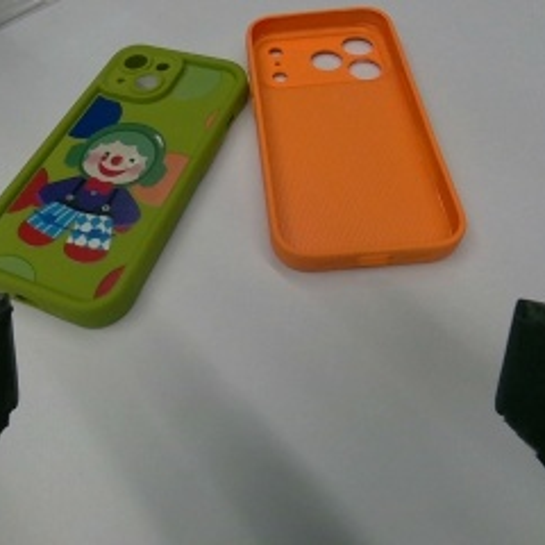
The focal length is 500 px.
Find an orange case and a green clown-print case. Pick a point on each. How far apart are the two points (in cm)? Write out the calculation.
Orange case: pixel (364, 210), depth ≈ 20.4 cm
Green clown-print case: pixel (66, 239), depth ≈ 20.0 cm
Difference across the image ≈ 12.2 cm
Depth difference = 20.4 − 20.0 = 0.4 cm
Distance = √(difference across the image² + depth difference²) = √(12.2² + 0.4²) = 12.2 cm
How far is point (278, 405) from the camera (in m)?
0.167
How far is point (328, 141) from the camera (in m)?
0.226
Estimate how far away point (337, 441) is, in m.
0.159
